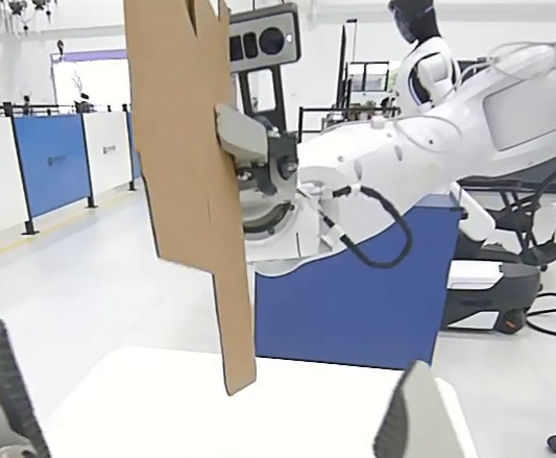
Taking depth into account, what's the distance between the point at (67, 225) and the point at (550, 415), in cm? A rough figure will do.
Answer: Best guess: 442 cm.
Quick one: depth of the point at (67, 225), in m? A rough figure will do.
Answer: 4.94 m or so.
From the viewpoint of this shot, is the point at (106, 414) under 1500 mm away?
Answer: Yes
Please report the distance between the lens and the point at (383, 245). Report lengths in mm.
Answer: The camera is 1637 mm from the point at (383, 245).
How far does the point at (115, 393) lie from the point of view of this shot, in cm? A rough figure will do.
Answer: Approximately 72 cm.
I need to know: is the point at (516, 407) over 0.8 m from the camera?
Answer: Yes
